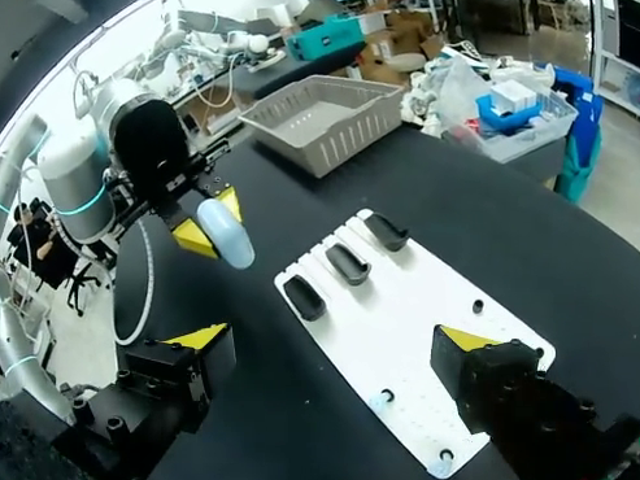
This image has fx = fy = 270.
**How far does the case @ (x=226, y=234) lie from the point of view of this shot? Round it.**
roughly 0.19 m

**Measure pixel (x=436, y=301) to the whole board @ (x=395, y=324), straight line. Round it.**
roughly 0.05 m

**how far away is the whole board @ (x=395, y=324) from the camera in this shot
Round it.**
roughly 0.26 m

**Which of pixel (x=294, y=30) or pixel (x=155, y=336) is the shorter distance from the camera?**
pixel (x=155, y=336)

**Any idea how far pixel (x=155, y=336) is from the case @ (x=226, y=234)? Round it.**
roughly 0.31 m

